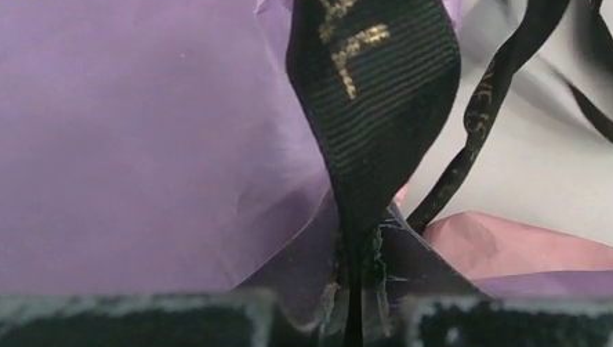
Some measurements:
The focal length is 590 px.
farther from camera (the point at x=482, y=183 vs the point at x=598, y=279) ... the point at x=482, y=183
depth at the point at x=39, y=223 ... 183 millimetres
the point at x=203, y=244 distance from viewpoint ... 166 millimetres
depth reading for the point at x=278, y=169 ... 154 millimetres
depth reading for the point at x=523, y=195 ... 258 millimetres
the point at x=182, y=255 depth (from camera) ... 169 millimetres
